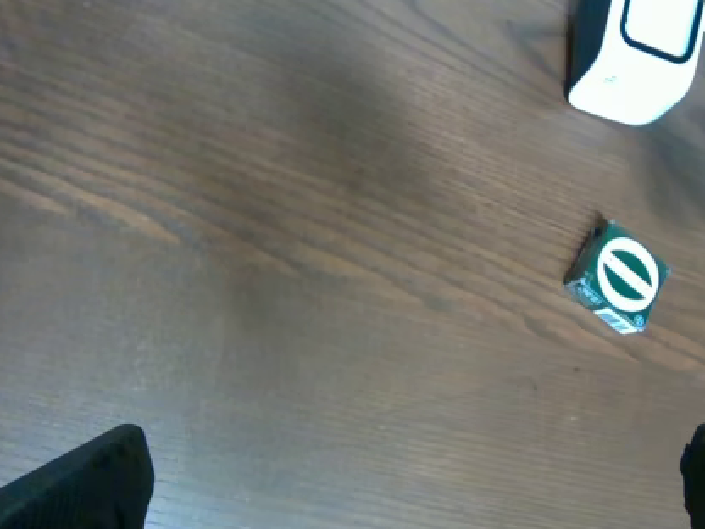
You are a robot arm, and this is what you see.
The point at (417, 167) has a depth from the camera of 399 millimetres.
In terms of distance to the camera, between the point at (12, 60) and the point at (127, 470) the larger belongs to the point at (12, 60).
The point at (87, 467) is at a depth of 84 millimetres.
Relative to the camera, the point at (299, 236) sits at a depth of 366 millimetres.
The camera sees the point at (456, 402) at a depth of 366 millimetres.
